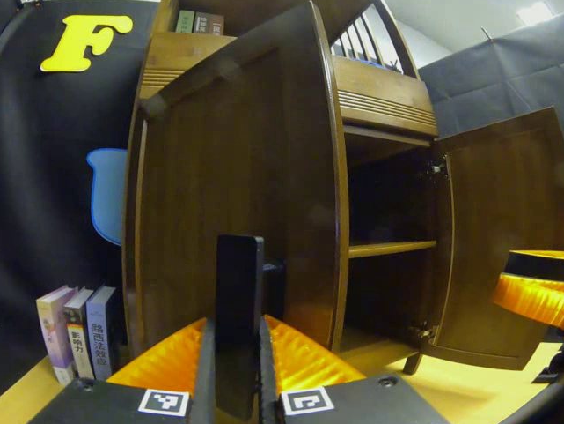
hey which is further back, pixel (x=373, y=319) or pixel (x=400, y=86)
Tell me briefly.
Given pixel (x=373, y=319) and pixel (x=400, y=86), the farther one from the lens is pixel (x=373, y=319).
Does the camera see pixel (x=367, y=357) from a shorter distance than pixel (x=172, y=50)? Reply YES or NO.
NO
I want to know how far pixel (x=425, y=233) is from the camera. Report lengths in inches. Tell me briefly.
Seen from the camera, pixel (x=425, y=233) lies at a depth of 21.6 in.
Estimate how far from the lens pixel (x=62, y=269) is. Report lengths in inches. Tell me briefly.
From the lens, pixel (x=62, y=269) is about 23.6 in away.
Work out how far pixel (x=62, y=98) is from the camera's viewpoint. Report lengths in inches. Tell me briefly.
The camera sees pixel (x=62, y=98) at a depth of 23.2 in.
